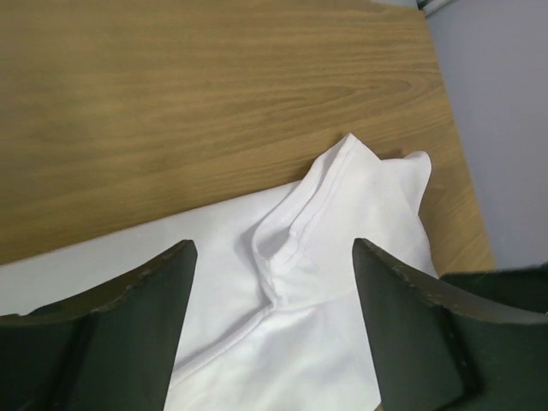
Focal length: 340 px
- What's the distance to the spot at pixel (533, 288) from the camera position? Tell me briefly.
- Estimated at 26.6 cm.
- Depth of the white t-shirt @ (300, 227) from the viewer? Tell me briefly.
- Depth: 24.9 cm.
